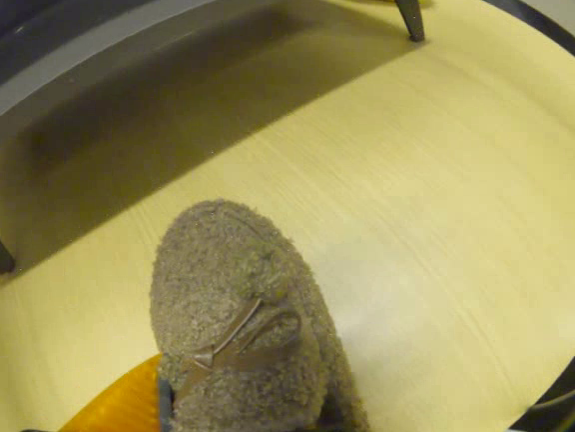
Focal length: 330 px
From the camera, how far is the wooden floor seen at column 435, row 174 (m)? about 0.19 m
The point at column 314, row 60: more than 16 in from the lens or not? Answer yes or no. no
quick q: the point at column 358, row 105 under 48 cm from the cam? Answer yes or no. yes
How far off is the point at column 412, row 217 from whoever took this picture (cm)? about 18 cm
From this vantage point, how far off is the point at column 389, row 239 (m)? about 0.17 m
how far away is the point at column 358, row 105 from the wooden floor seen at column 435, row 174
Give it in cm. about 8 cm
